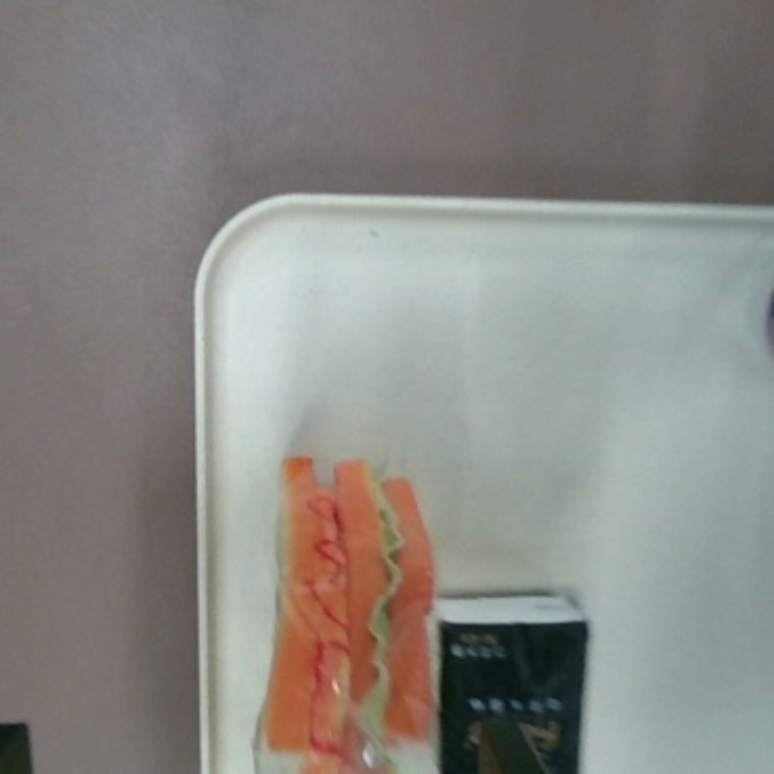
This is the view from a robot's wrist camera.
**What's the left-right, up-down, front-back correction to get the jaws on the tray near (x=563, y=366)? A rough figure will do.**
Right: 96 mm, up: 68 mm, forward: 136 mm

